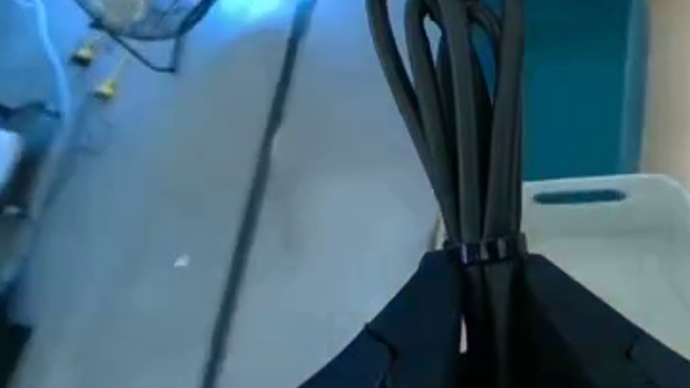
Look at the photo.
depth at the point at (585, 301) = 81mm
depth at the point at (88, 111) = 2944mm
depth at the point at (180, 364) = 1912mm
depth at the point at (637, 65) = 393mm
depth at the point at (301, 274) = 1736mm
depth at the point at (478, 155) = 99mm
